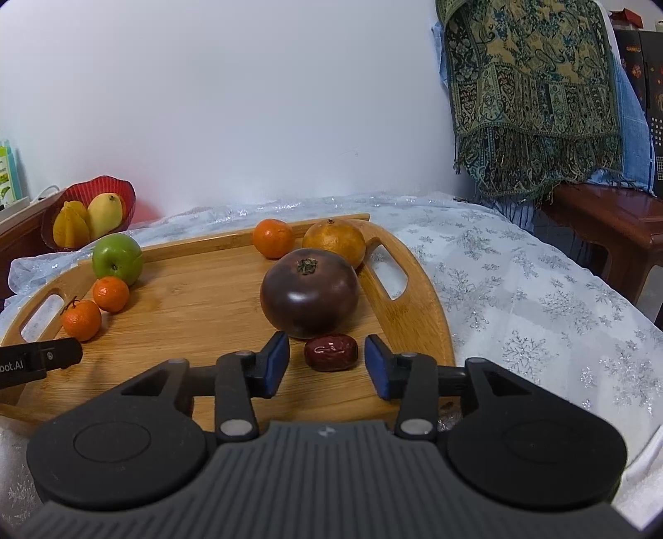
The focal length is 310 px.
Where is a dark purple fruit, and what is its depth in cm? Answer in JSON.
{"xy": [309, 292], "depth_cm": 18.1}
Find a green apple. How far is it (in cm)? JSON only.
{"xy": [116, 253], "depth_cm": 24.8}
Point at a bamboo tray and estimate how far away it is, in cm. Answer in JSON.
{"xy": [194, 304], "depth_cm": 24.4}
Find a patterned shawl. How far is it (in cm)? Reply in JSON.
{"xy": [530, 66], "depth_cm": 47.1}
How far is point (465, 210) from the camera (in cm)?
46.8
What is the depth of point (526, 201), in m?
0.55
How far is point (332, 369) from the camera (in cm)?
17.0
